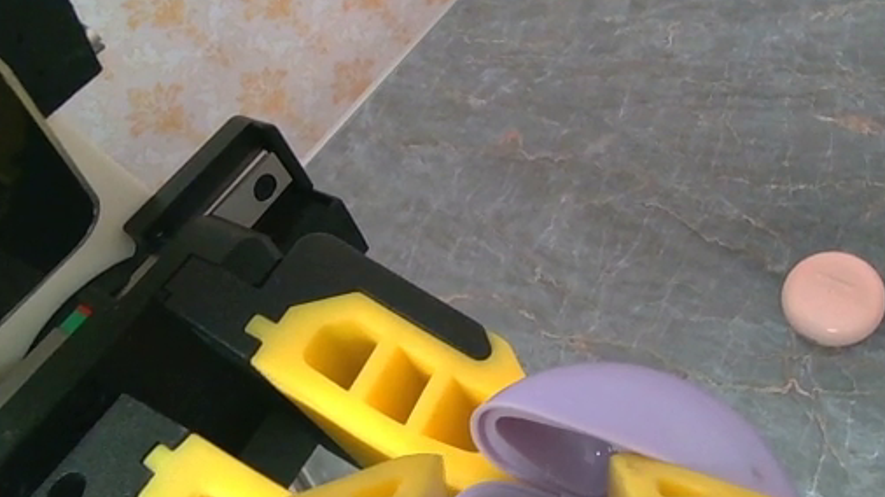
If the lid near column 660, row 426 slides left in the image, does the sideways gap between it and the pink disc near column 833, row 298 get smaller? no
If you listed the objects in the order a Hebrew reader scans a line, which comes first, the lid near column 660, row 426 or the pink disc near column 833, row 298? the pink disc
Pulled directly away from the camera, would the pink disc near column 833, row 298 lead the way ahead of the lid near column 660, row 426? yes
